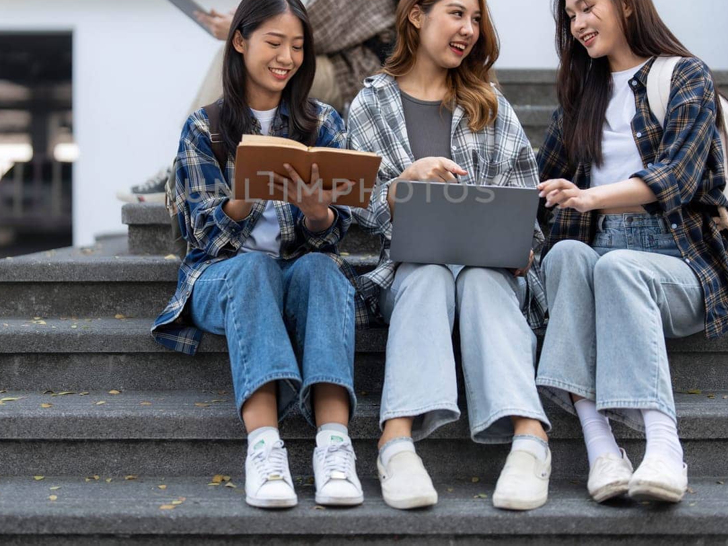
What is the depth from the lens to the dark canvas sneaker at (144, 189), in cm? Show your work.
Edge pixels: (116, 197), (171, 170)
True span parallel to the image plane ≈ 23.7 cm
Apparent span = √((171 - 116)² + (197 - 170)²) = 61 px
Focal length ≈ 940 px
Depth = focal length · true span / apparent span = 940 · 23.7 / 61 = 365.2 cm
